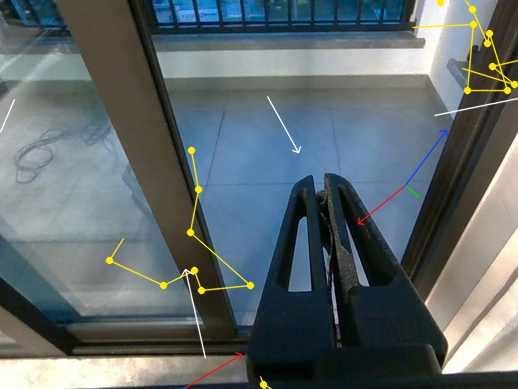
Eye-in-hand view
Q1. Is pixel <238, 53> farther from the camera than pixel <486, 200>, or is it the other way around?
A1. pixel <238, 53>

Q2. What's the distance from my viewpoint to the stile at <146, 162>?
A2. 23.6in

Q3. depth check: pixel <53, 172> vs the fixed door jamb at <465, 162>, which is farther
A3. pixel <53, 172>

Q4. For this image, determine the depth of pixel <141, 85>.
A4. 19.7in

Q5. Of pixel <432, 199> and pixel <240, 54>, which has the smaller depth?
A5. pixel <432, 199>

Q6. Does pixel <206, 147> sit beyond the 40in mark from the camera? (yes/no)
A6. yes

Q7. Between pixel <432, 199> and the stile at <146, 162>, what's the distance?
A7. 20.5in

